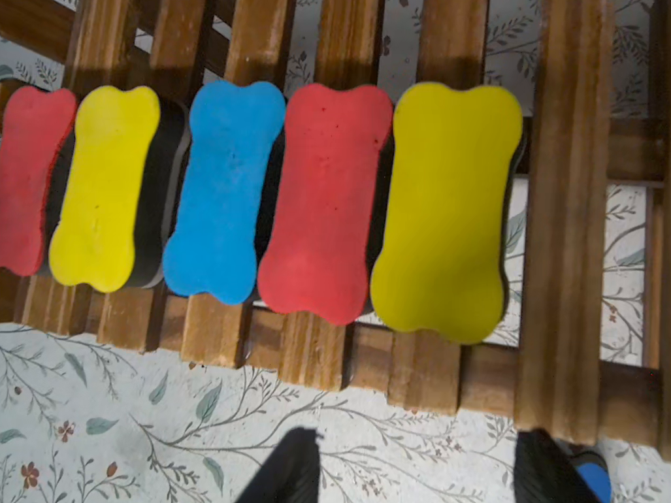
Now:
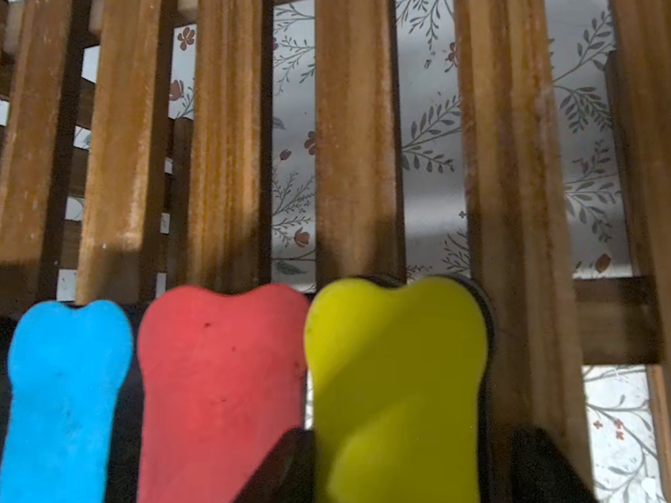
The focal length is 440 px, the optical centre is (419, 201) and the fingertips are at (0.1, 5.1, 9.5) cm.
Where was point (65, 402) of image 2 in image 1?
[232, 148]
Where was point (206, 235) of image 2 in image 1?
[330, 57]
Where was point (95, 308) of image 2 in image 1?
[257, 86]
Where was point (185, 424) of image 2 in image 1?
[302, 171]
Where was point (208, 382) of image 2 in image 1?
[319, 145]
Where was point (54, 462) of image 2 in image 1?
[222, 187]
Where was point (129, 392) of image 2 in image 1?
[279, 143]
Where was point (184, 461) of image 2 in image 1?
[299, 194]
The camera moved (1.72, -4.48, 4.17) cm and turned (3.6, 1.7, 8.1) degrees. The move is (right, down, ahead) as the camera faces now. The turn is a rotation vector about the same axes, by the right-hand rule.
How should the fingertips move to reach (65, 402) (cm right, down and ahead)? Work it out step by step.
Match in image 1: (232, 148)
Lens distortion: small, but non-square pixels can throw off triangulation
Estimated depth ≈ 11.0 cm
Right of the camera ≈ -8.9 cm
Down from the camera ≈ 4.7 cm
Offset = (right, down, depth) - fingertips = (-8.9, 4.7, 11.0) - (0.1, 5.1, 9.5) = (-9.0, -0.4, 1.5) cm
Between the fingers? no
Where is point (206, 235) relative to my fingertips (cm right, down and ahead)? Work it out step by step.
Match in image 1: (330, 57)
Lens distortion: small, but non-square pixels can throw off triangulation
Estimated depth ≈ 12.8 cm
Right of the camera = (x - centre x) × depth / focal length = (206 - 419) × 12.8 / 440 = -6.2 cm
Down from the camera = (y - centre y) × depth / focal length = (235 - 201) × 12.8 / 440 = 1.0 cm
Offset = (right, down, depth) - fingertips = (-6.2, 1.0, 12.8) - (0.1, 5.1, 9.5) = (-6.3, -4.1, 3.3) cm
Between the fingers? no
